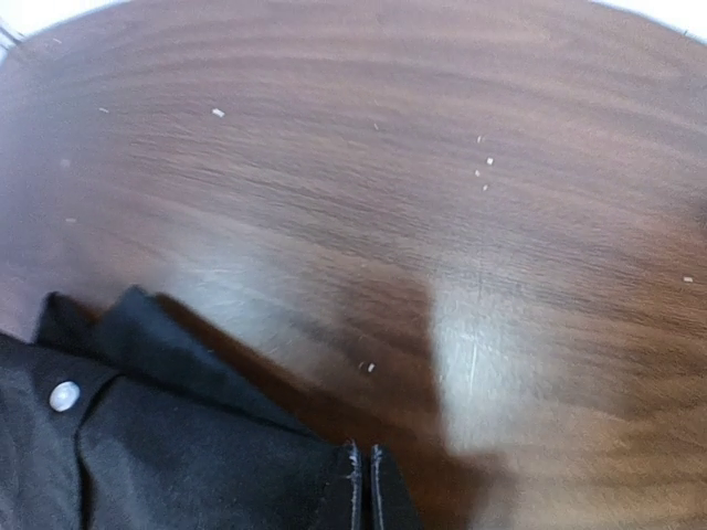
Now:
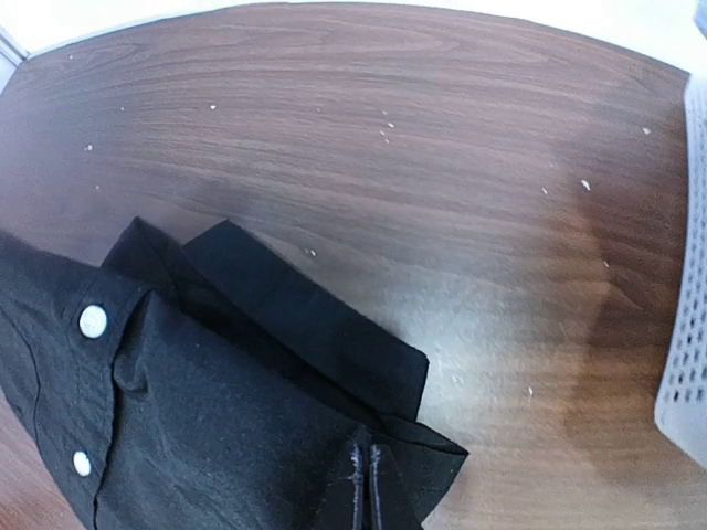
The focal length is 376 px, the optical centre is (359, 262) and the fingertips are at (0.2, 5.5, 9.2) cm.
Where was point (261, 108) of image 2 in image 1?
[288, 118]
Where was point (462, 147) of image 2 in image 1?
[590, 206]
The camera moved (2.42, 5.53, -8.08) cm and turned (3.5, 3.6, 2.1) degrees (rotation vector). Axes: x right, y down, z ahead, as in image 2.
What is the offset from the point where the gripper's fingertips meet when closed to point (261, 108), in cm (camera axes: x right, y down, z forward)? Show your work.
In image 1: (288, 118)
Lens distortion: too large to triangulate
Estimated depth: about 25.7 cm
Right of the camera: about -7.3 cm
Down from the camera: about -11.5 cm
Offset = (right, down, depth) - fingertips = (-7.3, -11.5, 25.7) - (0.2, 5.5, 9.2) = (-7.5, -17.0, 16.5) cm
Between the fingers? no
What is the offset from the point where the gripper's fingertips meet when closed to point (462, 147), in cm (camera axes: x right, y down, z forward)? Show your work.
In image 1: (590, 206)
Lens distortion: too large to triangulate
Estimated depth: about 22.8 cm
Right of the camera: about 6.7 cm
Down from the camera: about -7.4 cm
Offset = (right, down, depth) - fingertips = (6.7, -7.4, 22.8) - (0.2, 5.5, 9.2) = (6.5, -12.9, 13.6) cm
Between the fingers? no
